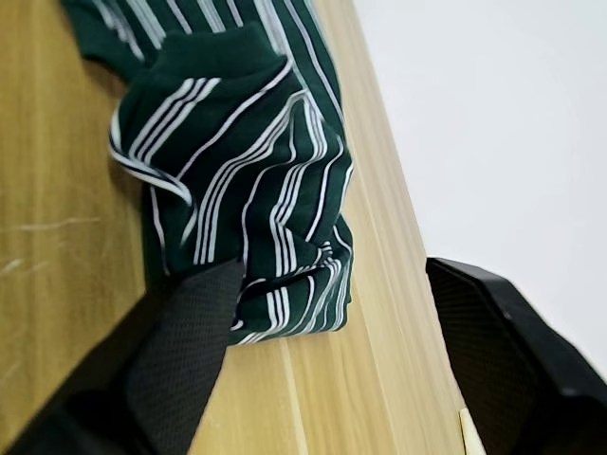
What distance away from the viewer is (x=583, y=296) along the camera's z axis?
54.3 centimetres

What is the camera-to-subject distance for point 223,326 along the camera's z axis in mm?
85

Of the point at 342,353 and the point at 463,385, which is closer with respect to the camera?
the point at 463,385

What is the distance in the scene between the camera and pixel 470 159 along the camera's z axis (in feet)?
2.06

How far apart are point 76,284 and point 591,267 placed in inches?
29.20

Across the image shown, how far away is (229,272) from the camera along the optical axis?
0.09m

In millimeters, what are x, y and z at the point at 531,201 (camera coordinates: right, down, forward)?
(437, -80, 571)

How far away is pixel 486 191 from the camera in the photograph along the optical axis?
61.6 cm

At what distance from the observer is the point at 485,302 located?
6.5 cm

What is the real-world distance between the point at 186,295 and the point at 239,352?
0.10 meters

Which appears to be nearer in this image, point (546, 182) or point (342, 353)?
point (342, 353)

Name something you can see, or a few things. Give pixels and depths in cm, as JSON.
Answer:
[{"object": "T-shirt", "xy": [238, 161], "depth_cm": 12.5}]

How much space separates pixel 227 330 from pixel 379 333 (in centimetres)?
27.3

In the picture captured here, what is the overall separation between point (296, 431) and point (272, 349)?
5.3 centimetres

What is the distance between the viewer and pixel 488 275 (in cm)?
7.2

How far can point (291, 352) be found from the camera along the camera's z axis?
0.639 ft

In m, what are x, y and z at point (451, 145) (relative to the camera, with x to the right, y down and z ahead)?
(0.312, -0.214, 0.640)

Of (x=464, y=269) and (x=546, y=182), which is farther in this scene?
(x=546, y=182)
